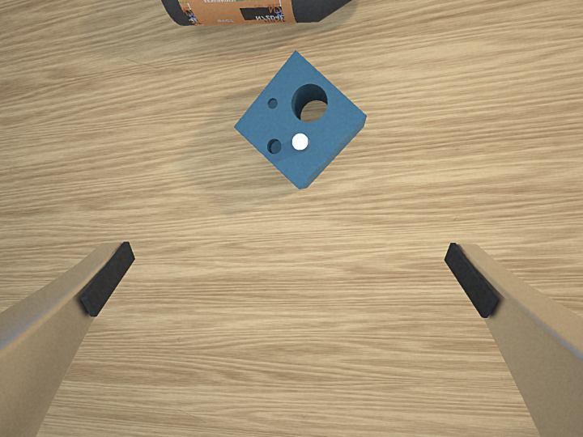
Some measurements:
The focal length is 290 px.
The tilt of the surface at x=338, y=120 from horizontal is 0 deg.
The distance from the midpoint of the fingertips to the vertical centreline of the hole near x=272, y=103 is 3.7 in.
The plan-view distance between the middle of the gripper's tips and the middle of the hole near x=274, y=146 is 2.6 in.
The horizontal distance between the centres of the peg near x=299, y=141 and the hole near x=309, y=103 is 1.3 in.
